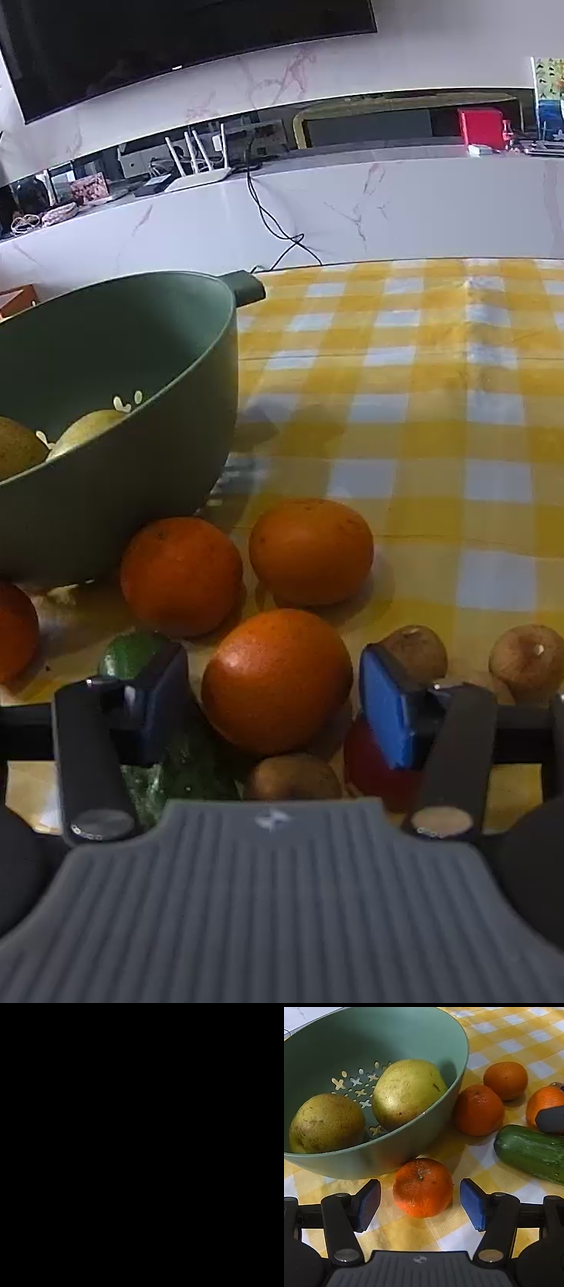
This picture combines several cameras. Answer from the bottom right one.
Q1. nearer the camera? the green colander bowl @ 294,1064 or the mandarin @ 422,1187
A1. the mandarin

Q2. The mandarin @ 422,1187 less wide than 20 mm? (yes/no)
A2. no

